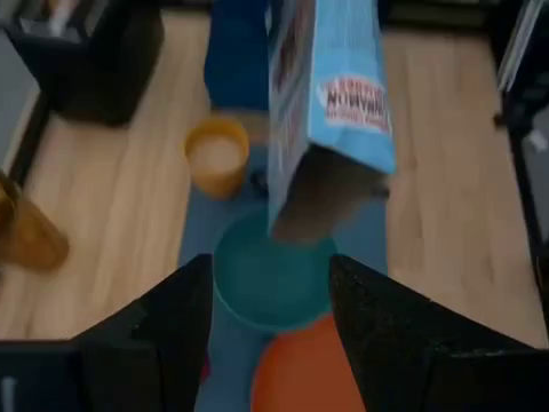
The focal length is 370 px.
- To center the gripper on the small orange cup at (216, 155), go left or right? Format: JSON
- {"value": "left"}
- Please estimate how far the small orange cup at (216, 155) lies ahead of the gripper tips along its pointing axis. (in cm) No need to be exact. Format: JSON
- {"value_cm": 36}
